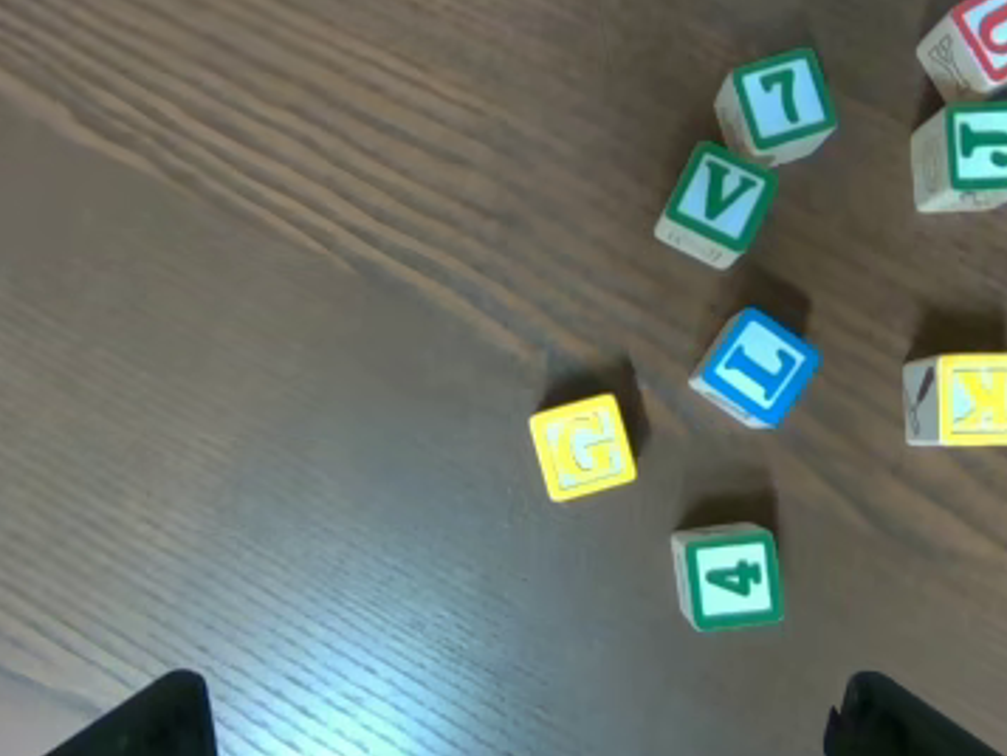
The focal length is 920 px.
**Question:** need distance the yellow block at (x=988, y=418) to the blue cube at (x=763, y=362)
Use mm.
**Answer:** 77

**Question:** Width across the yellow cube at (x=579, y=433), please. Use mm.
**Answer:** 29

**Question:** How wide is the blue cube at (x=763, y=362), so I know how far to open the claw? Use mm.
**Answer:** 33

